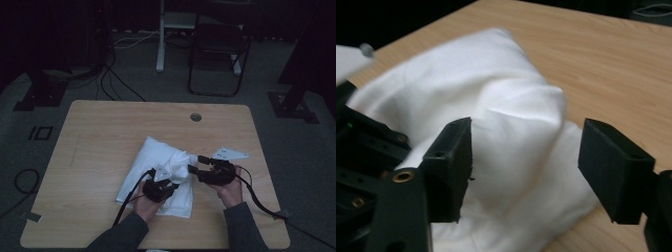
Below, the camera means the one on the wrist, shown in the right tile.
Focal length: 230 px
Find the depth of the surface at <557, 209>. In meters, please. Depth: 0.177 m.
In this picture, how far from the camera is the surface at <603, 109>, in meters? Roughly 0.264 m.
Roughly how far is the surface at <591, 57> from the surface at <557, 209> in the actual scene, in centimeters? Estimated: 25.2 cm.
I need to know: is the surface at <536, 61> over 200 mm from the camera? yep
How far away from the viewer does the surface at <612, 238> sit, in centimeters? It's roughly 17.1 cm from the lens.
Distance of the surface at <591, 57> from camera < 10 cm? nope
